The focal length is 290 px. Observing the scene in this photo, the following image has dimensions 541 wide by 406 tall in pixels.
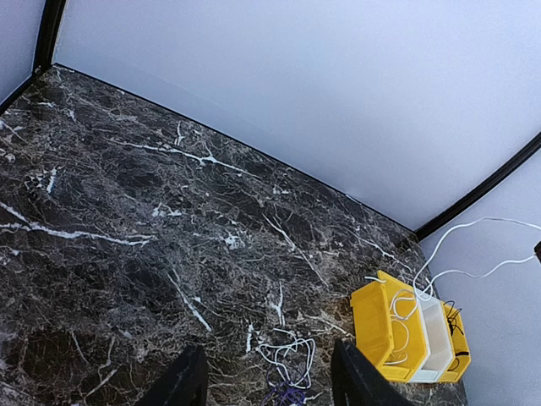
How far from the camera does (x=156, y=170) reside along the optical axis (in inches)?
16.28

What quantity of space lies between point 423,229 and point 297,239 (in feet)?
2.154

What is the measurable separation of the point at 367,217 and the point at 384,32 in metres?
0.456

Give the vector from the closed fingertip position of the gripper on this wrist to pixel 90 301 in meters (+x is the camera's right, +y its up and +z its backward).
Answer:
(-0.183, -0.047, -0.161)

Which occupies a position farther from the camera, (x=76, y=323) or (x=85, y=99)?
(x=85, y=99)

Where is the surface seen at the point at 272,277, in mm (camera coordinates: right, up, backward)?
(14, -108, -423)

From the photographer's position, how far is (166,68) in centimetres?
48.2

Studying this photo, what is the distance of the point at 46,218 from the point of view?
269 mm

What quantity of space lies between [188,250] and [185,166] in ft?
0.501

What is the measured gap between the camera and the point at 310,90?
542 mm

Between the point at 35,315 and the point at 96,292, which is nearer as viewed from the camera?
the point at 35,315

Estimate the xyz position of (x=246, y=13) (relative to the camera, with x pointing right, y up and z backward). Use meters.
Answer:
(-0.029, 0.324, -0.419)

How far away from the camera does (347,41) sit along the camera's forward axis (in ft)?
1.526

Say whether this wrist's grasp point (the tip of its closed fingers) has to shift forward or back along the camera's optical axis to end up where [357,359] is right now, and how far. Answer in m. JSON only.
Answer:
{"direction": "back", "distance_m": 0.017}

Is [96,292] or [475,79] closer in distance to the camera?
[96,292]

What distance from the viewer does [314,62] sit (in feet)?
1.626

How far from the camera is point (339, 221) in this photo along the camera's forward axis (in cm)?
62.9

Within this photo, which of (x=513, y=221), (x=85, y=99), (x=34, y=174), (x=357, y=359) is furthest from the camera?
(x=513, y=221)

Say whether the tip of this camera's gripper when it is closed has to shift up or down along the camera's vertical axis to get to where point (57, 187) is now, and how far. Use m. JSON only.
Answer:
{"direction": "up", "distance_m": 0.075}

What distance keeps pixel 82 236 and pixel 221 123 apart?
1.253 ft

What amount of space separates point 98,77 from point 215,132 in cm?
26.9

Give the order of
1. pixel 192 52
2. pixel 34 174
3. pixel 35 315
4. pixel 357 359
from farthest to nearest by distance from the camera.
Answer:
pixel 192 52, pixel 34 174, pixel 35 315, pixel 357 359

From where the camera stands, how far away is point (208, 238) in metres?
0.398

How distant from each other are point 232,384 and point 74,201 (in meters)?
0.287

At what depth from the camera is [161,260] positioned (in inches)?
13.23

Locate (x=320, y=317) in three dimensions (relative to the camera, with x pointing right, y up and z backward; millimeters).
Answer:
(91, -179, -429)

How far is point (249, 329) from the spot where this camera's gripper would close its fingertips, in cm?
27.7
